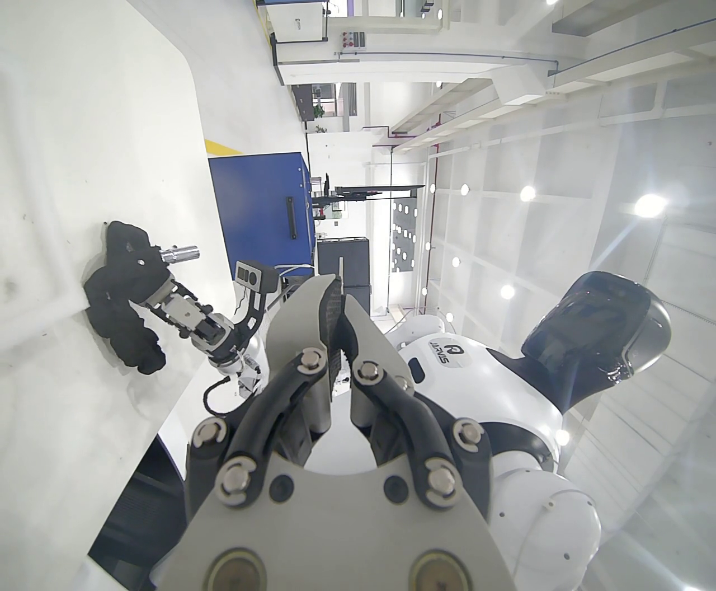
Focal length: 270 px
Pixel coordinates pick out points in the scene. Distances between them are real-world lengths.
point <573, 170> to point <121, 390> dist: 17.8 feet
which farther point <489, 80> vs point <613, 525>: Point <489, 80>
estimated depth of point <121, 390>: 1.0 feet
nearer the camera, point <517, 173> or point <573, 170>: Point <573, 170>
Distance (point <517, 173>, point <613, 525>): 17.8 feet
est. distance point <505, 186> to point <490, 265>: 4.9 feet
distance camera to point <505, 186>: 15.9 feet
